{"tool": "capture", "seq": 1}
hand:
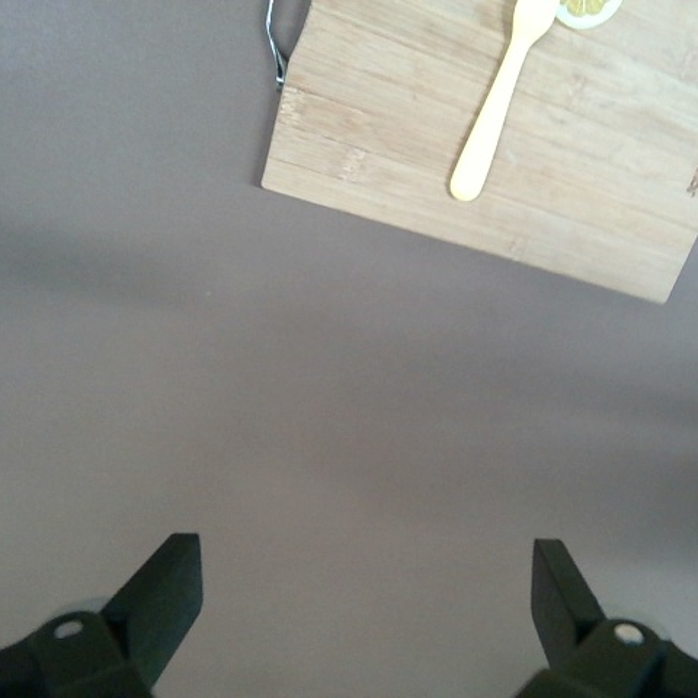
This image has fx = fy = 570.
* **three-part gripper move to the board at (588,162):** right: 14.2 centimetres; up: 17.8 centimetres; forward: 25.3 centimetres
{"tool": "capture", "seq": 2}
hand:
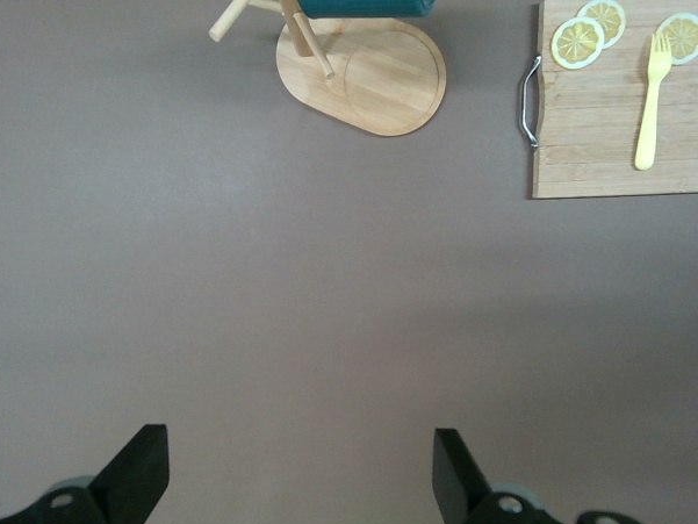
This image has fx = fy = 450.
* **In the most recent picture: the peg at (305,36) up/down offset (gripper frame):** up: 27.7 centimetres
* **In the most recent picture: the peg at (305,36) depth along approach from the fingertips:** 29.6 centimetres
